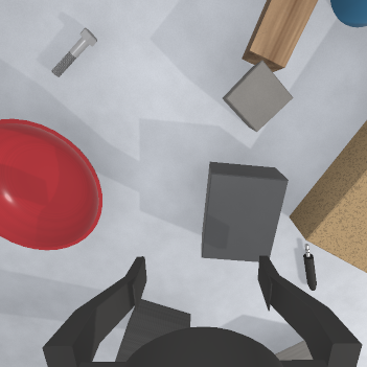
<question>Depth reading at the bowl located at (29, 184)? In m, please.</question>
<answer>0.202 metres</answer>
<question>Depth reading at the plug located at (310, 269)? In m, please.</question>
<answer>0.205 metres</answer>
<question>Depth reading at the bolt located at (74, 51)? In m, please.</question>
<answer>0.158 metres</answer>
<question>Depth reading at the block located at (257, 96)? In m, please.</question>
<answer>0.135 metres</answer>
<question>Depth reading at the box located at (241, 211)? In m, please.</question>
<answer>0.163 metres</answer>
